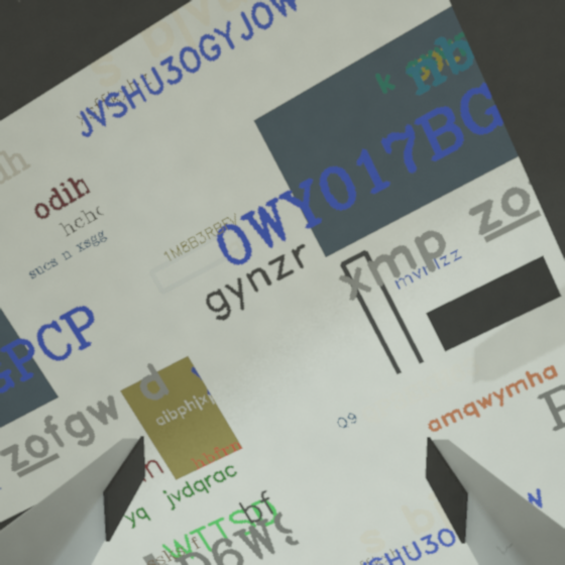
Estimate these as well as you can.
For the TCP to reach pixel (220, 29), what translation is needed in the TCP frame?
(A) left 1.8 centimetres, up 11.4 centimetres, forward 2.2 centimetres (B) left 1.8 centimetres, down 11.4 centimetres, forward 2.2 centimetres
Answer:
A
Align with pixel (224, 531): left or right?
(A) right (B) left
Answer:
B
In the tool frame, what's the up/down move from the current aim to the sheet of paper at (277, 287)?
(A) up 4.1 centimetres (B) down 4.1 centimetres
Answer:
A
Is pixel (330, 482) less than 6.9 centimetres from the gripper's fingertips?
(A) No (B) Yes
Answer:
B
How much approach distance remains between the fingertips and the sheet of paper?
(A) 2.5 centimetres (B) 3.6 centimetres
Answer:
A
